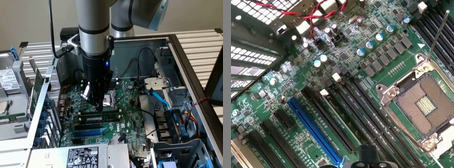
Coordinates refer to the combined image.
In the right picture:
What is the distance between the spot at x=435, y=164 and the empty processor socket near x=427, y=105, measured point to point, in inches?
Around 2.7 in.
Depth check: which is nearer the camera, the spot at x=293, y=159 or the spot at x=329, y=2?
The spot at x=329, y=2.
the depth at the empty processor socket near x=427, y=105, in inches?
Around 7.8 in.
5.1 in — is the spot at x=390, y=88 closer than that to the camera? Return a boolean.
False
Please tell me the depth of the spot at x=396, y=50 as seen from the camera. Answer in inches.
Around 7.7 in.
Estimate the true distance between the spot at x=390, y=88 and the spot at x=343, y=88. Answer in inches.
Around 2.1 in.
